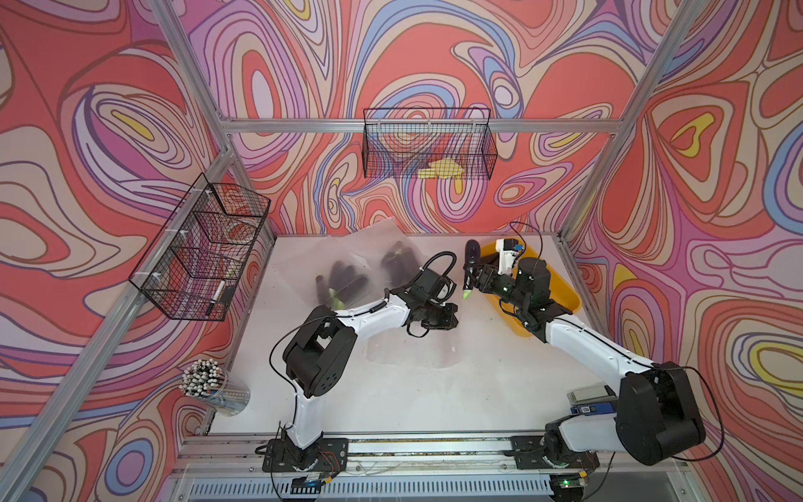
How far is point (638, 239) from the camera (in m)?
0.86
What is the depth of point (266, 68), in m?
0.81
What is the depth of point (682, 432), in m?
0.43
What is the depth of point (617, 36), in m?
0.77
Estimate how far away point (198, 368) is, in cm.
70.1
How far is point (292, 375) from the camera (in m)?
0.54
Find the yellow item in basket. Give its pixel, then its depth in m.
(443, 168), 0.927 m
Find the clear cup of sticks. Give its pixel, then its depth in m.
(207, 380), 0.693 m
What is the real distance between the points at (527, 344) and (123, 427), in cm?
99.2
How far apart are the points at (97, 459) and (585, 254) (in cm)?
140.6
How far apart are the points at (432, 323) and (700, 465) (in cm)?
68.6
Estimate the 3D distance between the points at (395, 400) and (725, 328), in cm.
75.9
